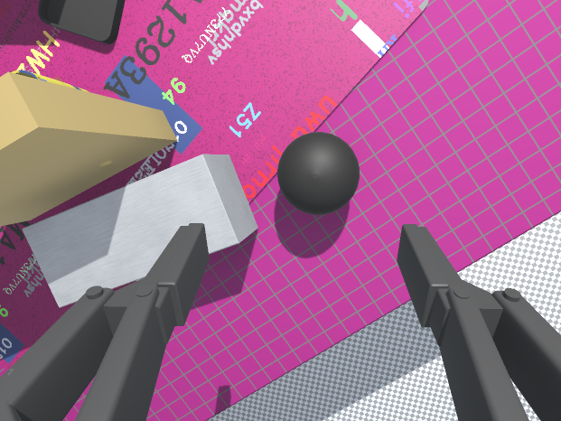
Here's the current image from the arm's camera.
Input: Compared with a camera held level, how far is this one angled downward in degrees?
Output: 77
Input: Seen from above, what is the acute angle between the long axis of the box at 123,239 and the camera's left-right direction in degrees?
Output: 21
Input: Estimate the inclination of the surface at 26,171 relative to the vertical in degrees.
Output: 0
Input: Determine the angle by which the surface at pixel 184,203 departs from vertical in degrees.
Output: 90
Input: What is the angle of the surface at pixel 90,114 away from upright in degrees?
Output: 0
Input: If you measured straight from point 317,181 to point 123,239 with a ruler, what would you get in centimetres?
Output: 16
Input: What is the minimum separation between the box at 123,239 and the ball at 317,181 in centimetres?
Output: 4
